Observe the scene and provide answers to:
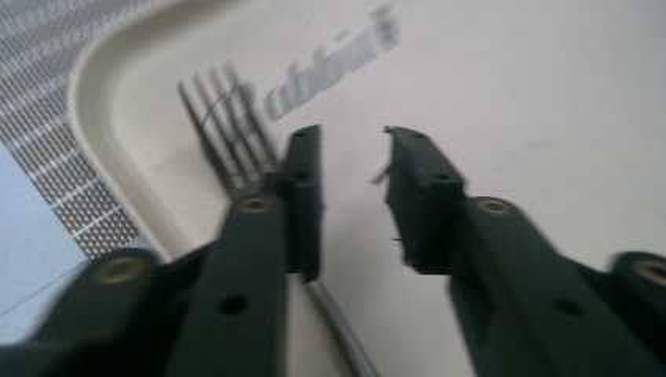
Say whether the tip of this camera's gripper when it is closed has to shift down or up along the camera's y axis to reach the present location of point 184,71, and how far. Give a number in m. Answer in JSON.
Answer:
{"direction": "up", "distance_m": 0.041}

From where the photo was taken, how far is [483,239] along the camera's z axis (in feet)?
0.227

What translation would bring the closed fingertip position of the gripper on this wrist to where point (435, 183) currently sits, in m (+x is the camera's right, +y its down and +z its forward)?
(0.019, 0.003, -0.029)

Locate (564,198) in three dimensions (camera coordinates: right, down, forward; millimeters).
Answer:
(107, 5, 157)

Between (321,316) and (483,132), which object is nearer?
(321,316)

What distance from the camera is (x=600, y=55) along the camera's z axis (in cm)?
17.5

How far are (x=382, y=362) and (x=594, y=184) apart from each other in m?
0.130

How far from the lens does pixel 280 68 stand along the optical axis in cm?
13.9

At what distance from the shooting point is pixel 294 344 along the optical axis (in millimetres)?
123

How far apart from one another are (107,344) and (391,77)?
0.136 metres

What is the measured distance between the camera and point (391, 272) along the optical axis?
0.443 ft

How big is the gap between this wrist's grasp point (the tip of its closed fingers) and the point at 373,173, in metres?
0.035

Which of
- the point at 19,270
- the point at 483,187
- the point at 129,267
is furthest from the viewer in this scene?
the point at 483,187

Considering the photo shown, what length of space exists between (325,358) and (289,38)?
0.419 ft

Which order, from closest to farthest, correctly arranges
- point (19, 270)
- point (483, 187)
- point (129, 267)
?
point (129, 267)
point (19, 270)
point (483, 187)

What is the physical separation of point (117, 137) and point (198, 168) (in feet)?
0.100

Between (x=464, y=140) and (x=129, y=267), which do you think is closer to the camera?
(x=129, y=267)

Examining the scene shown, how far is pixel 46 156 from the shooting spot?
12.0 centimetres

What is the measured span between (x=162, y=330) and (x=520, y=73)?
17.8cm

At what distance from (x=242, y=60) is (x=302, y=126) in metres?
0.036

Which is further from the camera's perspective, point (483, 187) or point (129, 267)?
point (483, 187)

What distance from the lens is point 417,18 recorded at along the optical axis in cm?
15.6

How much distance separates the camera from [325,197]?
0.441 feet

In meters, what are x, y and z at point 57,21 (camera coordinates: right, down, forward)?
(-0.105, -0.064, 0.128)

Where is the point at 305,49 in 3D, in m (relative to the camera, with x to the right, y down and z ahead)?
(-0.012, -0.058, 0.143)

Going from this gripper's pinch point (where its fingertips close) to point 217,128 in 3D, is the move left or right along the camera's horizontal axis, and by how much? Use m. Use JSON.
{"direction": "left", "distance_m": 0.049}

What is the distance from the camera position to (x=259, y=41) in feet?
0.457
